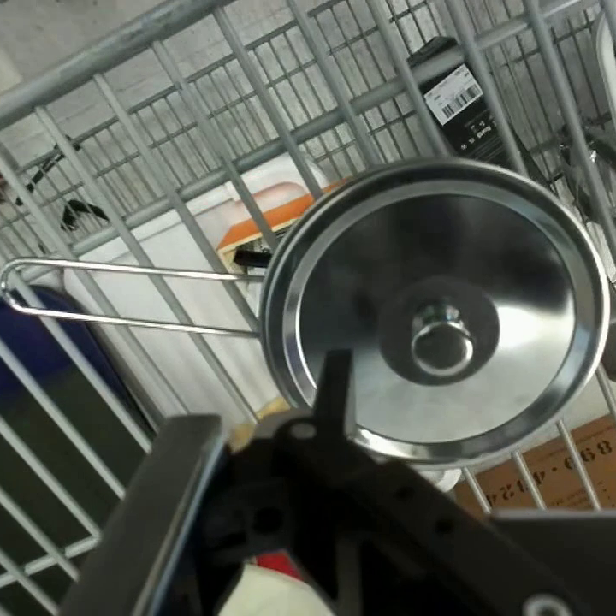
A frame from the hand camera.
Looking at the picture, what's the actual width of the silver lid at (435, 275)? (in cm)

9.3 centimetres.

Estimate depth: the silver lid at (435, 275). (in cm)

17.5 centimetres.

